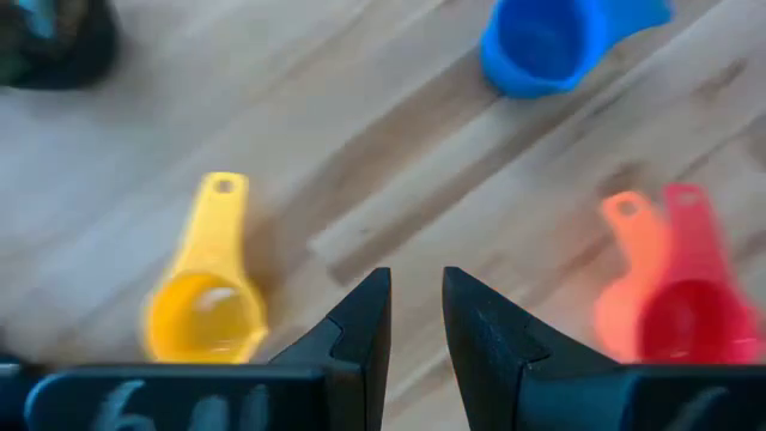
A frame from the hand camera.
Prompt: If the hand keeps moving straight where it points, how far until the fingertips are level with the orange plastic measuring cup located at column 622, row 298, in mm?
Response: Around 141 mm.

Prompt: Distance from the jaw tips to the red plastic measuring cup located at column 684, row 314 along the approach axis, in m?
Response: Around 0.14 m.

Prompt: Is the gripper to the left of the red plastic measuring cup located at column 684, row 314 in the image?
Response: Yes.

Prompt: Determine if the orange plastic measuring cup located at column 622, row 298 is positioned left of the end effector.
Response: No.

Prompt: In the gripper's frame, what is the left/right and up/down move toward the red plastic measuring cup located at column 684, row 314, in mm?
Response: Right: 200 mm, down: 100 mm.

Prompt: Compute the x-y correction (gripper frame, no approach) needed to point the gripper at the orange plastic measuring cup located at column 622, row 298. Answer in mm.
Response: Right: 157 mm, down: 90 mm.

